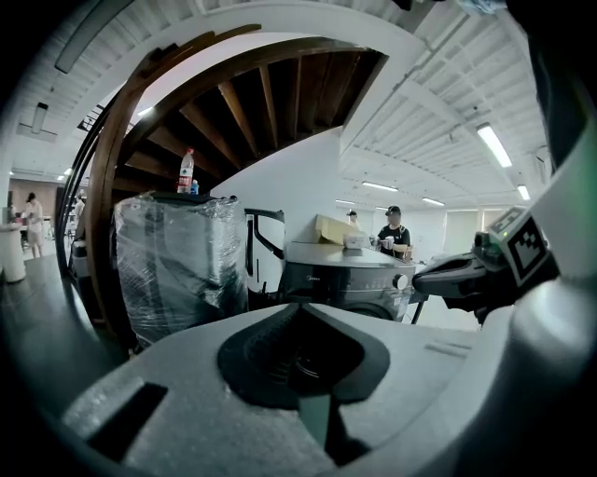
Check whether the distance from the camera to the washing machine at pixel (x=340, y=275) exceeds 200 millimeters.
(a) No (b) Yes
b
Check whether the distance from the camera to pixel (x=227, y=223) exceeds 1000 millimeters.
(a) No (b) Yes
a
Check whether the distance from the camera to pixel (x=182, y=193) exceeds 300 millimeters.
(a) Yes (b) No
a
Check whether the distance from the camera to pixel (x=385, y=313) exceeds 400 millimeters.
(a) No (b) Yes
b
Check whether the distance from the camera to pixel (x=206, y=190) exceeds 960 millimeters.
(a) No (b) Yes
b
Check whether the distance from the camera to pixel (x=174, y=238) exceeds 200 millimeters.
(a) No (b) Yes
b
